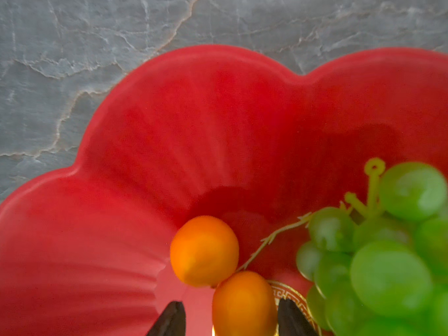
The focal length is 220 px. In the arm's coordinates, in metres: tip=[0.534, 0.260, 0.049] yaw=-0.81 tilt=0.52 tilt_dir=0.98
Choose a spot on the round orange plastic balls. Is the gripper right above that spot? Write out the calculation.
Round orange plastic balls: pixel (204, 250)
Where the gripper would land: (229, 307)
Error right in the image ≈ -0.010 m
Error up in the image ≈ 0.023 m
Image right, in the arm's axes = (cos(yaw), sin(yaw)) = (cos(-0.81), sin(-0.81)) = (0.689, -0.724)
Image up, in the arm's axes = (-sin(yaw), cos(yaw)) = (0.724, 0.689)
Move = error right × image right + error up × image up = -0.010 × (0.689, -0.724) + 0.023 × (0.724, 0.689) = (0.010, 0.023) m
Goal = tip + move = (0.534, 0.260) + (0.010, 0.023) = (0.544, 0.283) m
Distance to move = √(0.010² + 0.023²) = 0.025 m
Lined up (within 0.02 m)? 0.025 ≥ 0.02, so no
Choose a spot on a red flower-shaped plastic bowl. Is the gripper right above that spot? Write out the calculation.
Red flower-shaped plastic bowl: pixel (126, 159)
Where the gripper would land: (229, 307)
Error right in the image ≈ -0.040 m
Error up in the image ≈ 0.060 m
Image right, in the arm's axes = (cos(yaw), sin(yaw)) = (cos(-0.81), sin(-0.81)) = (0.689, -0.724)
Image up, in the arm's axes = (-sin(yaw), cos(yaw)) = (0.724, 0.689)
Move = error right × image right + error up × image up = -0.040 × (0.689, -0.724) + 0.060 × (0.724, 0.689) = (0.016, 0.070) m
Goal = tip + move = (0.534, 0.260) + (0.016, 0.070) = (0.550, 0.330) m
Distance to move = √(0.016² + 0.070²) = 0.072 m
Lined up (within 0.02 m)? 0.072 ≥ 0.02, so no
